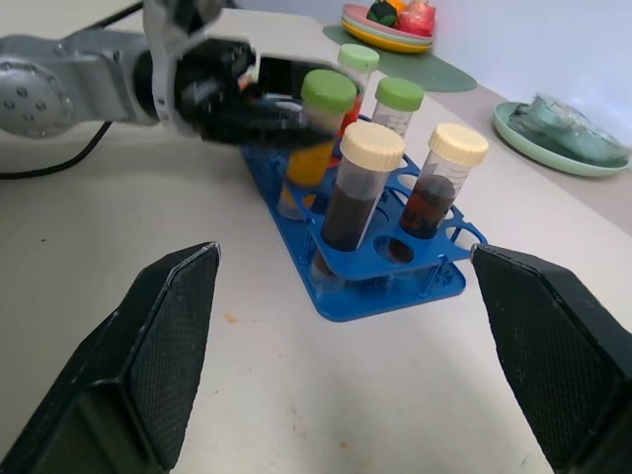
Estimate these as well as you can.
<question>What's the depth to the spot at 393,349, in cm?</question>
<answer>25</answer>
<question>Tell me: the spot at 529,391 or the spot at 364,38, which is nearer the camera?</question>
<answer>spot at 529,391</answer>
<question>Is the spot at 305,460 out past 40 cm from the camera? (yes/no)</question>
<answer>no</answer>
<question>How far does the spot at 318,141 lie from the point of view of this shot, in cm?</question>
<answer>26</answer>
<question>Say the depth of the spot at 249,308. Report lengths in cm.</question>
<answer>25</answer>
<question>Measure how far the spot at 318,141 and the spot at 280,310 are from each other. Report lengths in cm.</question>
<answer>12</answer>
